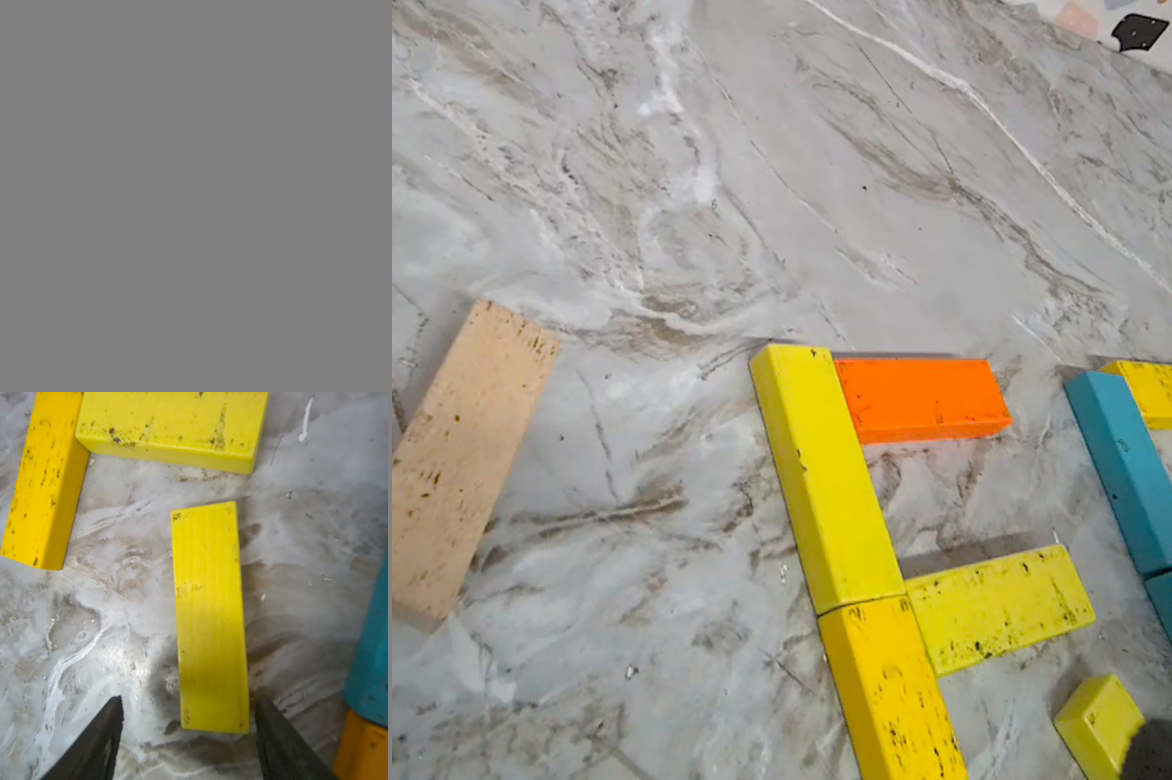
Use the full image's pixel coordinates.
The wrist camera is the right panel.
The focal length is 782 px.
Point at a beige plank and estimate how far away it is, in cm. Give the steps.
Position in the image: (448, 460)
Edges: (401, 437), (506, 487)
Size in the image = √((506 − 401)² + (487 − 437)²) = 116 px
Physical size ≈ 3.0 cm
Distance = focal length × physical size ÷ size in the image = 782 × 3.0 ÷ 116 = 20.2 cm
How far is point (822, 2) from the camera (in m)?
0.460
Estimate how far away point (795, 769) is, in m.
0.230
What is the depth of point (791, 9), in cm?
44.0
